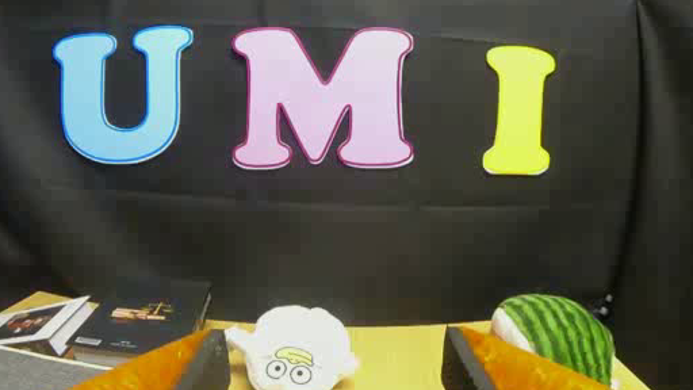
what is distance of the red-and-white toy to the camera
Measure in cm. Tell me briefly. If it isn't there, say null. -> null
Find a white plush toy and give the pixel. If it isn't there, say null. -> (293, 355)
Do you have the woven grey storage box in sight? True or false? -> false
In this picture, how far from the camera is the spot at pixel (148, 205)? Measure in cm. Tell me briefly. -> 89.6 centimetres from the camera.
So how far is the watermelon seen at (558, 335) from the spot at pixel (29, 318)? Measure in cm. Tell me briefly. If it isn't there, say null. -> Somewhere around 82.0 centimetres.
